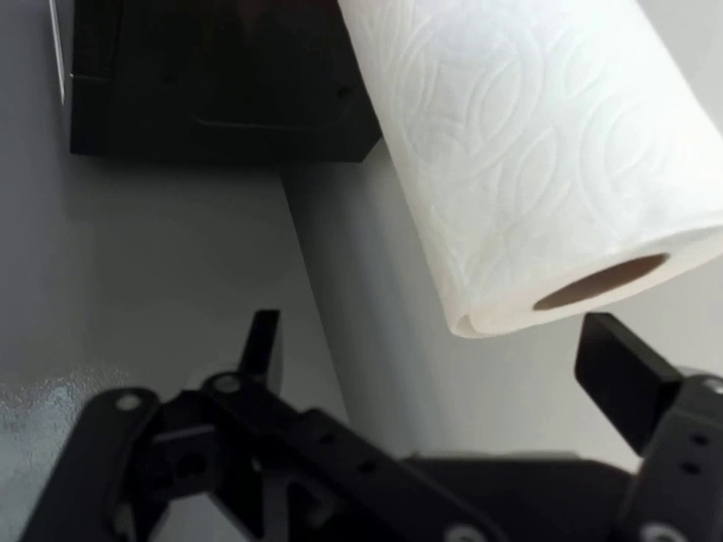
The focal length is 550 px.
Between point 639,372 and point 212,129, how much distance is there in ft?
1.454

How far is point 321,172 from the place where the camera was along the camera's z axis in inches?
27.41

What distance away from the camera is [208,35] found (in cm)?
40.1

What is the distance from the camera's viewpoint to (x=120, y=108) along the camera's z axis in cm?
43.9

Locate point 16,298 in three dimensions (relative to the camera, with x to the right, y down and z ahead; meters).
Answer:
(-0.297, 0.024, 0.458)

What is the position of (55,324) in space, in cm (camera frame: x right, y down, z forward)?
(-26.8, 4.6, 46.7)

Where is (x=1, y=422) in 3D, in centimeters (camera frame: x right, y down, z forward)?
(-28.9, 12.2, 42.6)

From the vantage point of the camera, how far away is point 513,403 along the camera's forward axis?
55.5cm

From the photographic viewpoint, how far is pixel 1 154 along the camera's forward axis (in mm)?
486

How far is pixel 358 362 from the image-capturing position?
2.272 feet

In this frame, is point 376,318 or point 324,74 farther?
point 376,318

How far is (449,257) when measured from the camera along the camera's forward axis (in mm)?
183

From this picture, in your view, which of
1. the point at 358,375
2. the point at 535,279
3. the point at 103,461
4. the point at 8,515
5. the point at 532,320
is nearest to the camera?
the point at 103,461

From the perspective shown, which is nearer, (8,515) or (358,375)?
(8,515)

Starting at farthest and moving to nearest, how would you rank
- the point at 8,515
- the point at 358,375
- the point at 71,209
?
the point at 358,375
the point at 71,209
the point at 8,515

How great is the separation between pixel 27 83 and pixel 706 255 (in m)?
0.573

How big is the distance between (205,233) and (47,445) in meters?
0.243

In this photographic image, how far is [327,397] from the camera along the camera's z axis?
57.1 cm

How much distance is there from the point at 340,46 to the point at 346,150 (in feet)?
0.517

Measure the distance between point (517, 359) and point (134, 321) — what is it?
36.6cm

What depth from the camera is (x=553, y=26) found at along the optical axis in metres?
0.173

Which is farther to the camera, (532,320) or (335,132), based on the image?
(335,132)

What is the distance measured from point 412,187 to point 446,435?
48.6 cm
